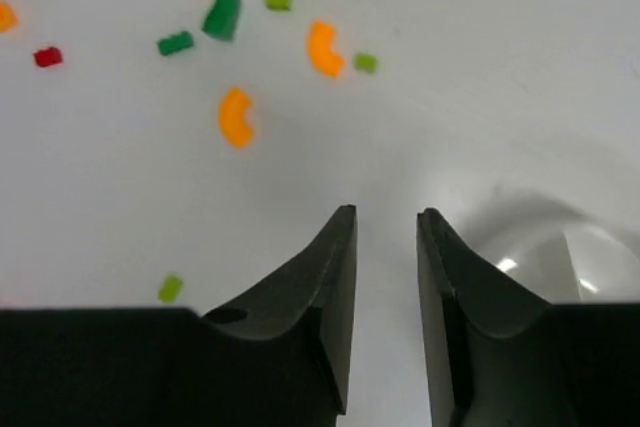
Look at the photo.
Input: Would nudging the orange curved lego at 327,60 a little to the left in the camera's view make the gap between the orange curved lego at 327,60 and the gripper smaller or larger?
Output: larger
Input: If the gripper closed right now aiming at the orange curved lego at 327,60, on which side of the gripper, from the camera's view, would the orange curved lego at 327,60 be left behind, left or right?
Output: left
